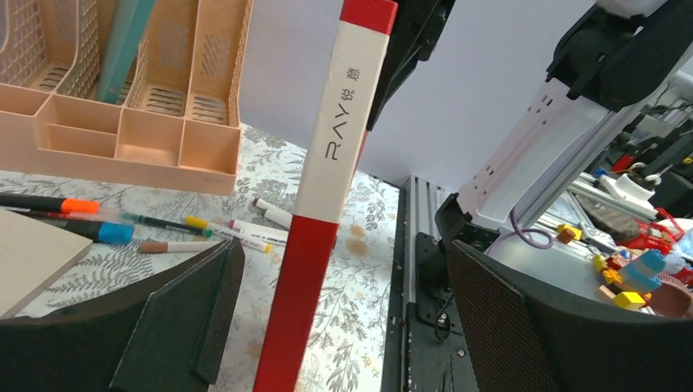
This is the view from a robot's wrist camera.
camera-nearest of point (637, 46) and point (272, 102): Point (637, 46).
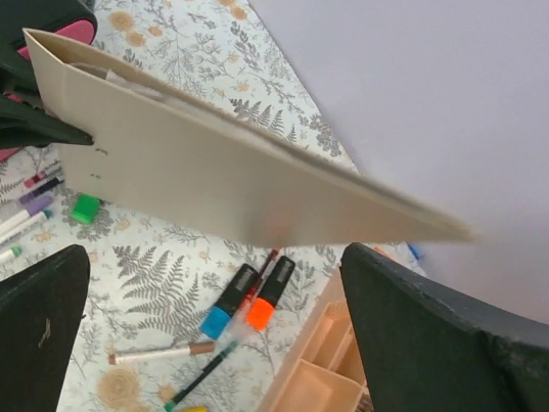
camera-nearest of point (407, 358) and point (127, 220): Point (407, 358).
